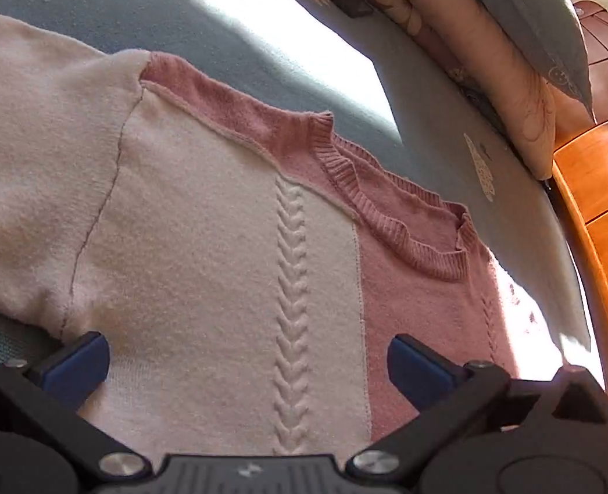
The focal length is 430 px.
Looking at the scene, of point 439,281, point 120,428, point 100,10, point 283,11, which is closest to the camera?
point 120,428

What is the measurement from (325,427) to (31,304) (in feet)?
0.476

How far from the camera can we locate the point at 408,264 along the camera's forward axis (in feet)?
1.067

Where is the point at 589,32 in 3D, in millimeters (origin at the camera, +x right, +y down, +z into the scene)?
(1061, -747, 1172)

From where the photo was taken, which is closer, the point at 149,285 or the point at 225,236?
the point at 149,285

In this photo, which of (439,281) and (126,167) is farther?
(439,281)

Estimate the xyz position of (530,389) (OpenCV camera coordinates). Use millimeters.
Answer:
(56, 34, 92)

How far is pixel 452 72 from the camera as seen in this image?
0.832 m

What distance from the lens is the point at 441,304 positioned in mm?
329

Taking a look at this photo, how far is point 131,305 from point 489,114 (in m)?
0.936

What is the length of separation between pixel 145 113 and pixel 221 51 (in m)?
0.120

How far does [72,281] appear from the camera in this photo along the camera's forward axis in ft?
0.456

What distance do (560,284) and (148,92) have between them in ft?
2.527

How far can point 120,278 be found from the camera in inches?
6.16

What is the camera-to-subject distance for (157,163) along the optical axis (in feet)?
0.628

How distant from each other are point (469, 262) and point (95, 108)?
0.349 meters

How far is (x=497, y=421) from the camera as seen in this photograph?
0.296 feet

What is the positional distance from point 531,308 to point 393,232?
0.954 feet

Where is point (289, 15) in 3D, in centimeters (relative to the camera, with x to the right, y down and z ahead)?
(-1.0, -23.8, 40.2)

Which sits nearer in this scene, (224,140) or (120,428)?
(120,428)

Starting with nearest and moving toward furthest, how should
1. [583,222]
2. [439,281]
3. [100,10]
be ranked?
[100,10] → [439,281] → [583,222]

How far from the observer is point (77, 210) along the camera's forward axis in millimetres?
153

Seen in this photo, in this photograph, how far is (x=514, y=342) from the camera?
411 millimetres
